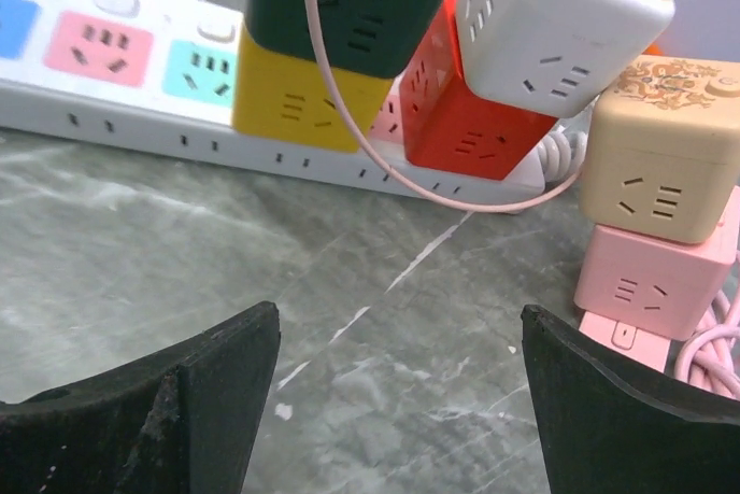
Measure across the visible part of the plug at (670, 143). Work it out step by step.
Real size: about 7.5 cm
Opposite edges: (653, 236), (686, 59)
Size in pixels = sqrt((686 - 653)^2 + (236 - 59)^2) = 180 px
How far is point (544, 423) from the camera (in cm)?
12.2
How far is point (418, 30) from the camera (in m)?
0.150
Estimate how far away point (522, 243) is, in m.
0.287
